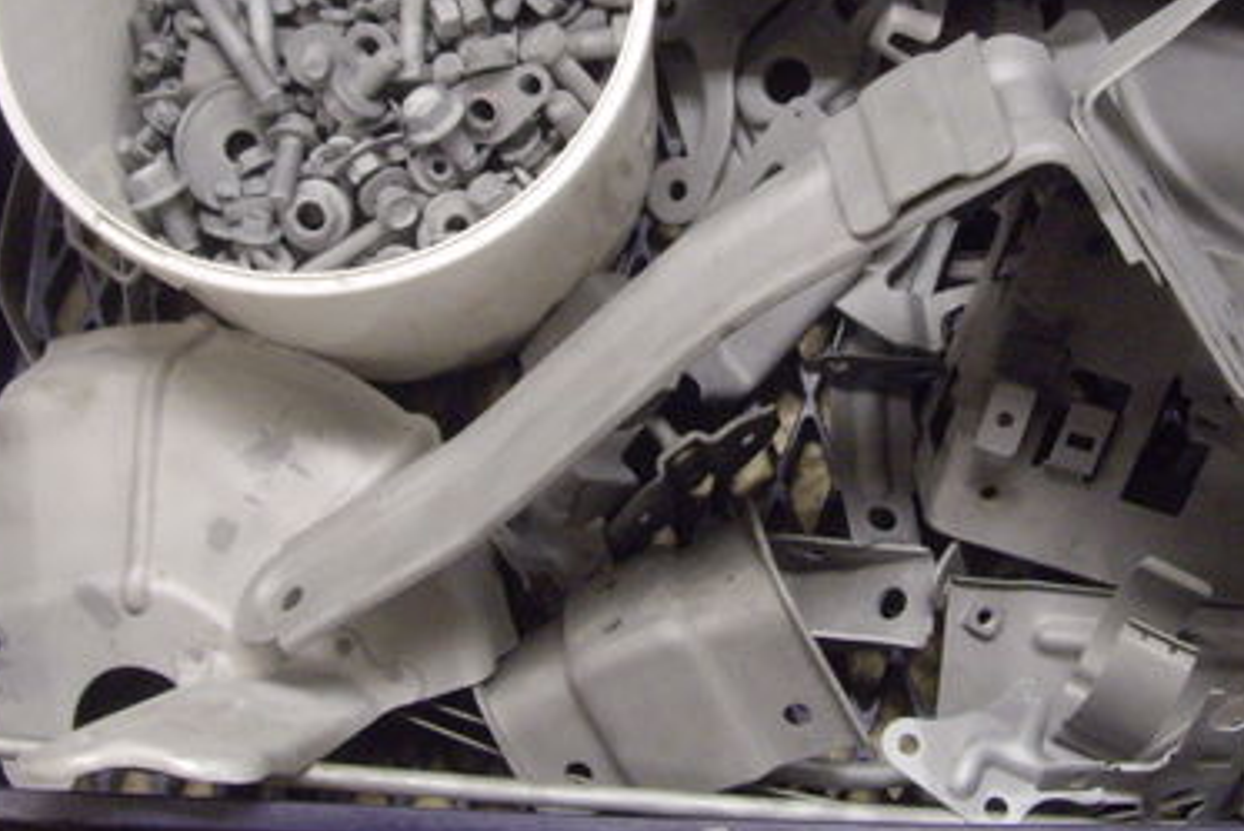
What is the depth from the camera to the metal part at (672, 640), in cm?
81.1
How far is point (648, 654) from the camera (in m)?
0.78
